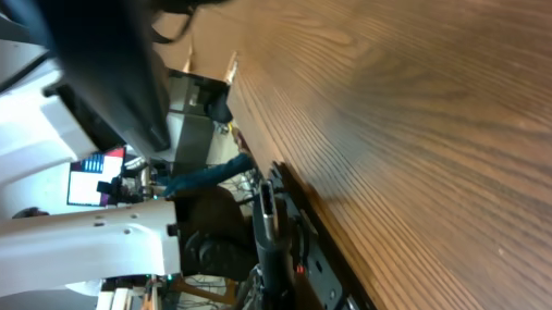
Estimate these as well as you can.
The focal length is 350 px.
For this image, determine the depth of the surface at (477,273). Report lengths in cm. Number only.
23.7
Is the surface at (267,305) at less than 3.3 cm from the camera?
no
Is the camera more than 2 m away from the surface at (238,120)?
no
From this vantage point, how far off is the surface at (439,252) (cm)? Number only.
26.8
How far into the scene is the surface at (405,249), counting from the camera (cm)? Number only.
29.9
